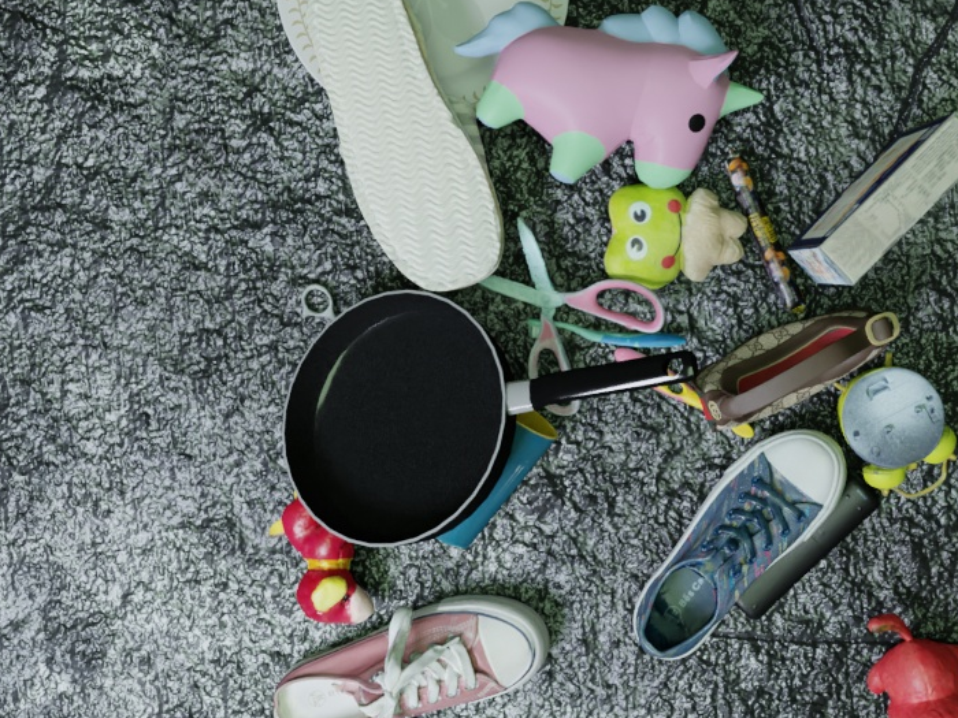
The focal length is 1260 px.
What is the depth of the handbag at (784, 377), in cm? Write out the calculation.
Opposite edges: (702, 410), (894, 314)
Physical size parallel to the image plane ≈ 16.9 cm
Apparent size = √((894 − 702)² + (410 − 314)²) = 215 px
Distance = focal length × physical size ÷ apparent size = 1260 × 16.9 ÷ 215 = 99.0 cm
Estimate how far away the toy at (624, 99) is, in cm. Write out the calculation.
Opposite edges: (481, 93), (761, 100)
Physical size parallel to the image plane ≈ 22.4 cm
Apparent size = √((761 − 481)² + (100 − 93)²) = 280 px
Distance = focal length × physical size ÷ apparent size = 1260 × 22.4 ÷ 280 = 100.8 cm
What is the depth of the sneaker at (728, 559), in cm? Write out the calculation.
Opposite edges: (832, 439), (636, 638)
Physical size parallel to the image plane ≈ 22.7 cm
Apparent size = √((832 − 636)² + (638 − 439)²) = 279 px
Distance = focal length × physical size ÷ apparent size = 1260 × 22.7 ÷ 279 = 102.5 cm
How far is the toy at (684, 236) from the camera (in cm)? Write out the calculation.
Opposite edges: (605, 251), (744, 251)
Physical size parallel to the image plane ≈ 11.5 cm
Apparent size = 744 − 605 = 139 px
Distance = focal length × physical size ÷ apparent size = 1260 × 11.5 ÷ 139 = 104.2 cm
